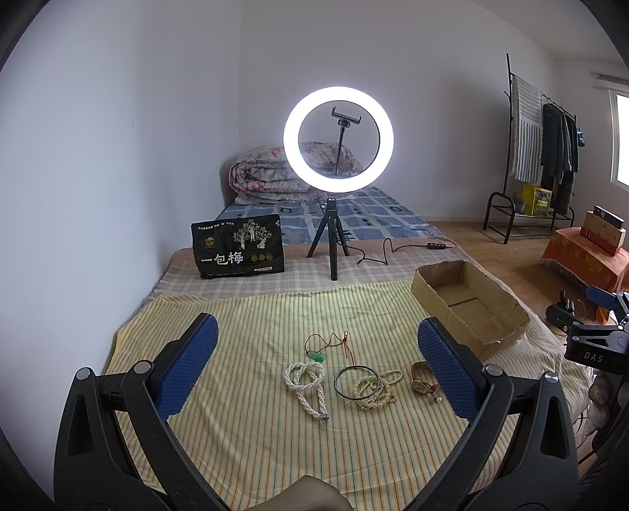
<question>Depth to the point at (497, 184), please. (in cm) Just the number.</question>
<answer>185.4</answer>
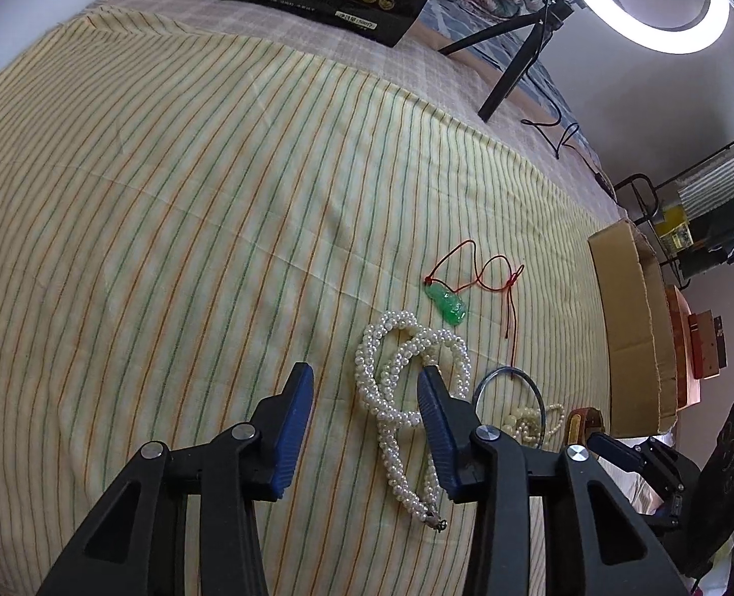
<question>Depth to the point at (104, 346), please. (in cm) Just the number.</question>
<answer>9.3</answer>
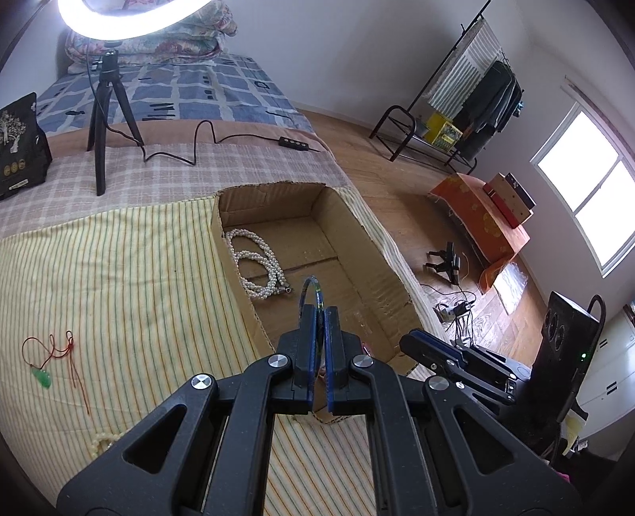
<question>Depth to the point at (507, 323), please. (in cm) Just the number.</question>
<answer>117.4</answer>
